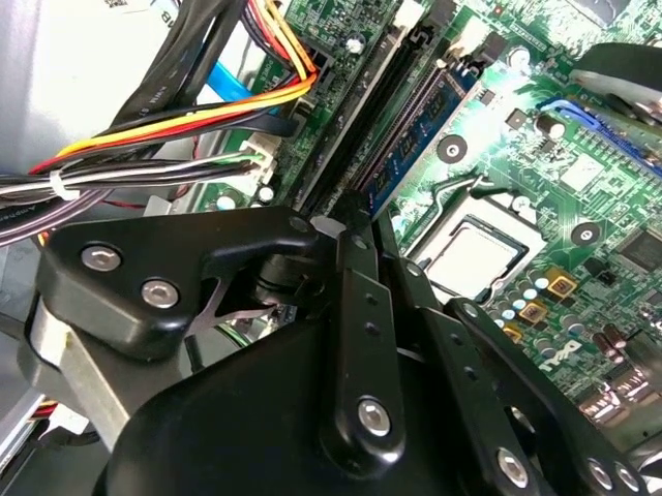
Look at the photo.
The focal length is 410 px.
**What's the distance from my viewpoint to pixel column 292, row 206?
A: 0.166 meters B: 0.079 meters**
A: 0.166 meters

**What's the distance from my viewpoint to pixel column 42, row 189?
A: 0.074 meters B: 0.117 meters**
B: 0.117 meters

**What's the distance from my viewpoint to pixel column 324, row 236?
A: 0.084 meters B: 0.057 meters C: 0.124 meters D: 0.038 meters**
C: 0.124 meters

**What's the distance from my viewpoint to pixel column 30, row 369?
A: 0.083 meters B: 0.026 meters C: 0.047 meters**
A: 0.083 meters

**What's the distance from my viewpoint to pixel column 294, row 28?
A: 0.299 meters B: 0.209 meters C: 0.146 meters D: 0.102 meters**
C: 0.146 meters

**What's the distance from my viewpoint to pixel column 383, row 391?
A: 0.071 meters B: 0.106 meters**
A: 0.071 meters

